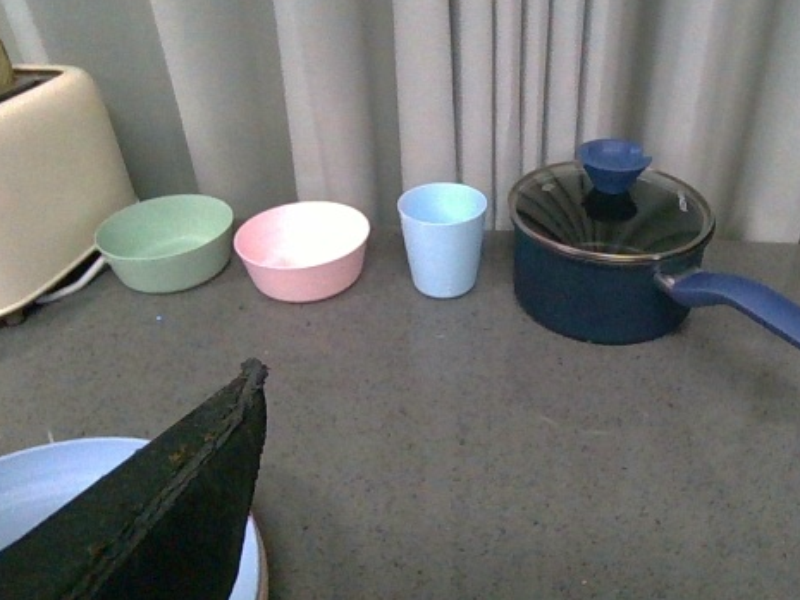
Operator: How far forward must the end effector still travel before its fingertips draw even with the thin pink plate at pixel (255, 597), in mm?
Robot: Something like 119 mm.
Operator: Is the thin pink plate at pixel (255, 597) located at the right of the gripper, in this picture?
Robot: nope
